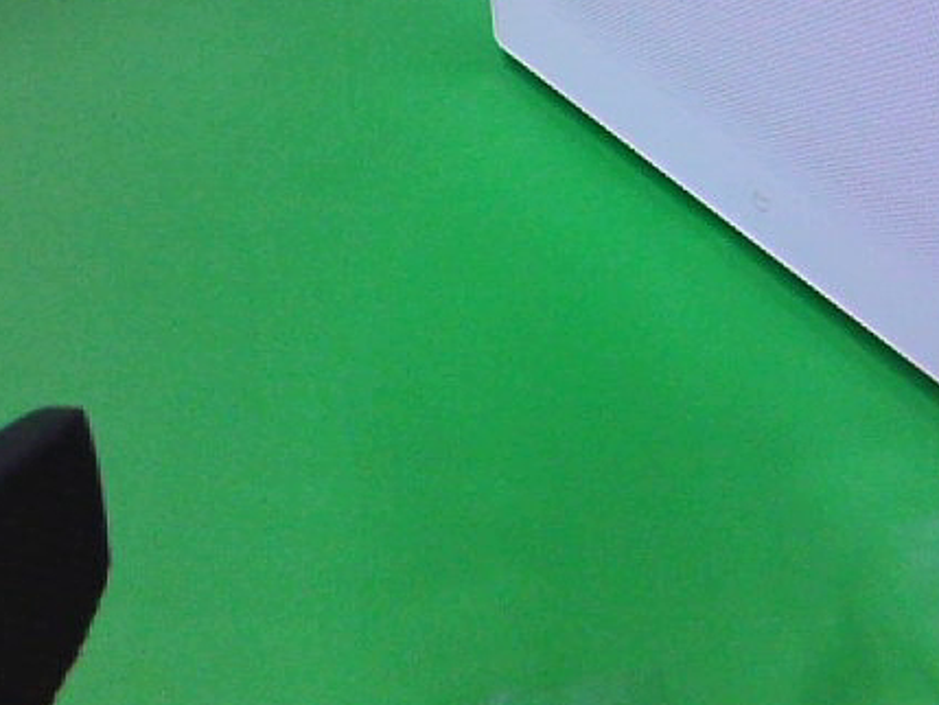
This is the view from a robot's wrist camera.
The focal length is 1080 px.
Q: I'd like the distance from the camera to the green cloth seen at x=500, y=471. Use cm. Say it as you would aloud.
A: thirty-nine centimetres
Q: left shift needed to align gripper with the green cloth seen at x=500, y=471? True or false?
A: true
